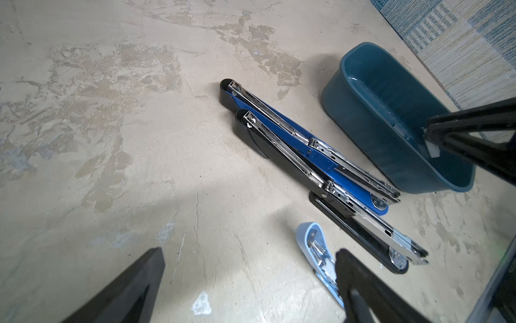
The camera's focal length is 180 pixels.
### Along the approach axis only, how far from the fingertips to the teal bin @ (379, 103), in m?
0.308 metres

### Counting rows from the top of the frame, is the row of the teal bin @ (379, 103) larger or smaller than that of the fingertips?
smaller

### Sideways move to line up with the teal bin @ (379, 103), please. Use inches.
10.7 inches to the right

